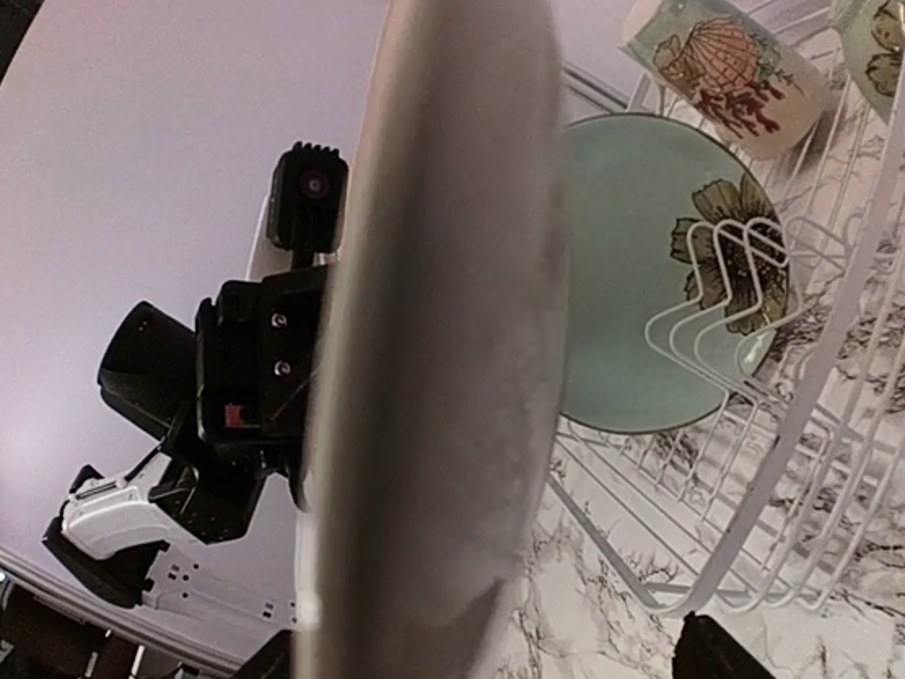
Operator: Seen from the wrist camera, if a straight sideways move brings the gripper against the cream floral mug, which side of the cream floral mug, right or left, gets touched?
Robot: left
Operator: If the cream floral mug were slid straight up to the top edge of the photo, would it still be in the right half?
Robot: yes
